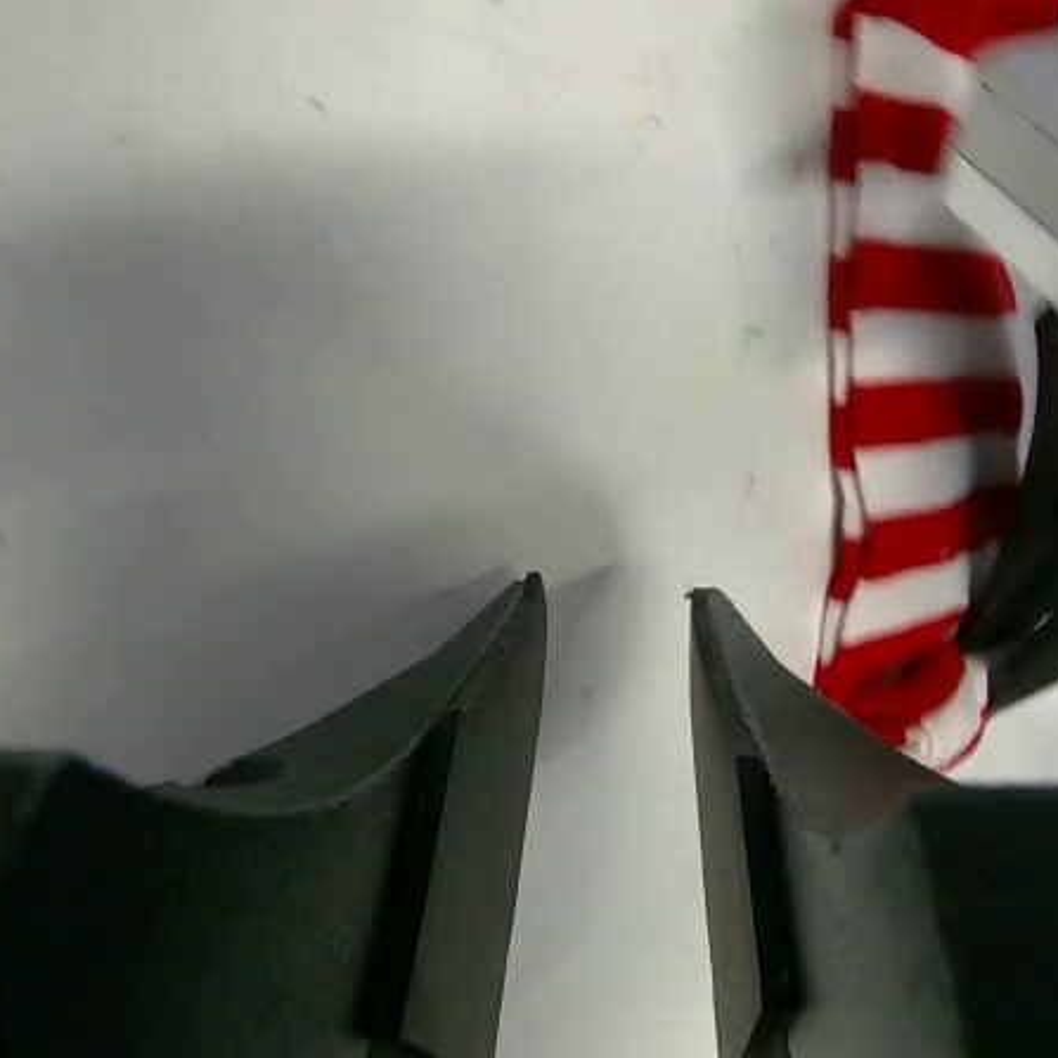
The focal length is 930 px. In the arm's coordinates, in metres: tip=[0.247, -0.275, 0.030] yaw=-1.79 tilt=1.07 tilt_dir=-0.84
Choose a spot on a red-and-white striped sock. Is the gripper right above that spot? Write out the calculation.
Red-and-white striped sock: pixel (926, 394)
Going straight down, the gripper lands at: (541, 589)
Offset right in the image ≈ 0.103 m
Offset up in the image ≈ 0.035 m
Image right, in the arm's axes = (cos(yaw), sin(yaw)) = (cos(-1.79), sin(-1.79)) = (-0.217, -0.976)
Image up, in the arm's axes = (-sin(yaw), cos(yaw)) = (0.976, -0.217)
Move = offset right × image right + offset up × image up = 0.103 × (-0.217, -0.976) + 0.035 × (0.976, -0.217) = (0.012, -0.108) m
Goal = tip + move = (0.247, -0.275) + (0.012, -0.108) = (0.259, -0.383) m
Distance to move = √(0.012² + (-0.108)²) = 0.109 m
Lined up (within 0.02 m)? 0.109 ≥ 0.02, so no
